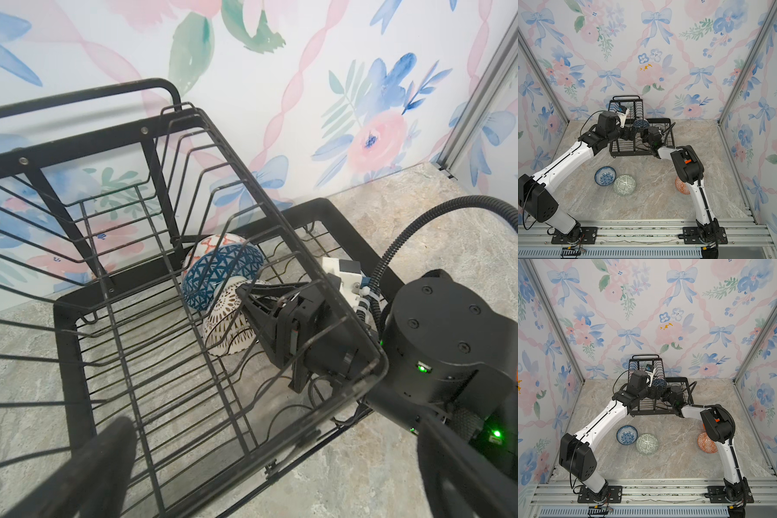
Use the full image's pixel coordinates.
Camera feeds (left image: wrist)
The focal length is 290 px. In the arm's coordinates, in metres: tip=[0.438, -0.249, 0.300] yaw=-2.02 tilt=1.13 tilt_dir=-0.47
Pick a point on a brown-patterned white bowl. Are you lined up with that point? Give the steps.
Brown-patterned white bowl: at (226, 326)
Going straight down, the gripper lands at: (270, 452)
Gap right in the picture: about -0.048 m
Gap up in the picture: about 0.144 m
Picture right, in the arm's axes = (cos(yaw), sin(yaw)) = (cos(-2.02), sin(-2.02)) = (-0.434, -0.901)
Picture up, in the arm's axes = (-sin(yaw), cos(yaw)) = (0.901, -0.434)
Move = gap right * picture right + gap up * picture up = -0.048 * (-0.434, -0.901) + 0.144 * (0.901, -0.434) = (0.151, -0.019) m
New position = tip + move = (0.438, -0.249) + (0.151, -0.019) = (0.589, -0.268) m
Length of the move = sqrt(0.151^2 + (-0.019)^2) = 0.152 m
Lined up (within 0.02 m)? 0.152 >= 0.02, so no
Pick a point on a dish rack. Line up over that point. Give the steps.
Dish rack: at (49, 150)
Going straight down, the gripper lands at: (270, 452)
Gap right in the picture: about -0.179 m
Gap up in the picture: about 0.197 m
Picture right, in the arm's axes = (cos(yaw), sin(yaw)) = (cos(-2.02), sin(-2.02)) = (-0.434, -0.901)
Picture up, in the arm's axes = (-sin(yaw), cos(yaw)) = (0.901, -0.434)
Move = gap right * picture right + gap up * picture up = -0.179 * (-0.434, -0.901) + 0.197 * (0.901, -0.434) = (0.255, 0.076) m
New position = tip + move = (0.438, -0.249) + (0.255, 0.076) = (0.693, -0.173) m
Length of the move = sqrt(0.255^2 + 0.076^2) = 0.266 m
Lined up already (within 0.02 m)? 0.266 >= 0.02, so no
